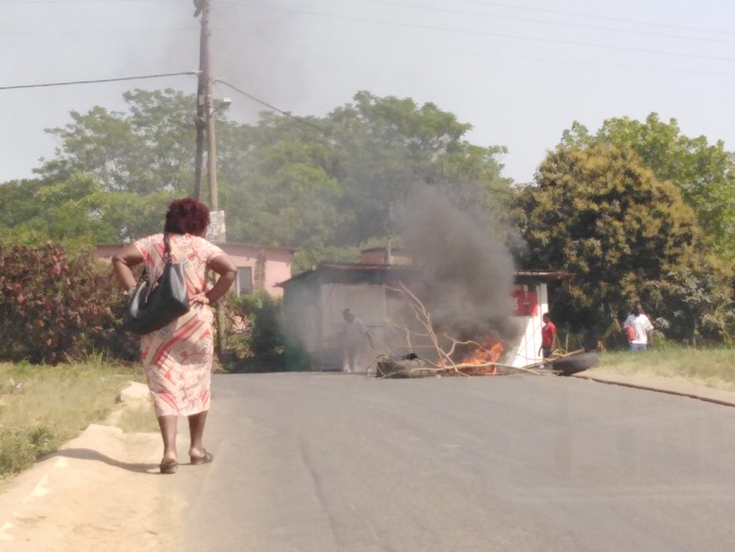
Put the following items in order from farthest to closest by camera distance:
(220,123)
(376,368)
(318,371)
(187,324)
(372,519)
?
1. (220,123)
2. (318,371)
3. (376,368)
4. (187,324)
5. (372,519)

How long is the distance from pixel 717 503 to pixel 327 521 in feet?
8.46

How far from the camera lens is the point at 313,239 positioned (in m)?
62.4

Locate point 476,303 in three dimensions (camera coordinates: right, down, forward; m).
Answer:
(2.71, 0.68, 25.91)

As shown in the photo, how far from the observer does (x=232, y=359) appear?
33.0 meters

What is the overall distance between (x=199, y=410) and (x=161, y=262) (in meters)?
1.17

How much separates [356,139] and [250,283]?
86.6 ft

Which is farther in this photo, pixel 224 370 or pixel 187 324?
pixel 224 370

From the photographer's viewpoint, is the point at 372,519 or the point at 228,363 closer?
the point at 372,519

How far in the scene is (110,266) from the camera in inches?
914

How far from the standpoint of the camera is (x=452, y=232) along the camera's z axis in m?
26.7

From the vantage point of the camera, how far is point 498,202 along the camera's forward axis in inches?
2084

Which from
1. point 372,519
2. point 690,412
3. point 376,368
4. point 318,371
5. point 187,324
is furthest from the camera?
point 318,371

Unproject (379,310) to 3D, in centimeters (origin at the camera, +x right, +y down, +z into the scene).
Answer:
(35, 98, 2977)

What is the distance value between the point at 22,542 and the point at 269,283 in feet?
140

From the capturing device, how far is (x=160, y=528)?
6.45m

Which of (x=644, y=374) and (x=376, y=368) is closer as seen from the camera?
(x=644, y=374)

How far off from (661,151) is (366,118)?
32.9 metres

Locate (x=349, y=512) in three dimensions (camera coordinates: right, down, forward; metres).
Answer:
(-0.12, 1.52, 6.74)

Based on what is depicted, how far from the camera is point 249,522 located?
21.6 feet

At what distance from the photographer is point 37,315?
21.0 meters

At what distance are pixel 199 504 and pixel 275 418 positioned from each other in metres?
5.10

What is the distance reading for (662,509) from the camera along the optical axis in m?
6.72
